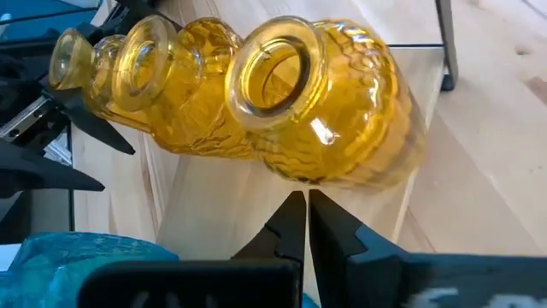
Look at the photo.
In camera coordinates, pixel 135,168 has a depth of 15 in.
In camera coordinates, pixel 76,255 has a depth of 6 in.
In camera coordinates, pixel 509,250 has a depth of 6 in.
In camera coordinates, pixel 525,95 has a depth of 6 in.
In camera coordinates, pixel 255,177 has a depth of 8 in.
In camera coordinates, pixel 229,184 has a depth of 9 in.
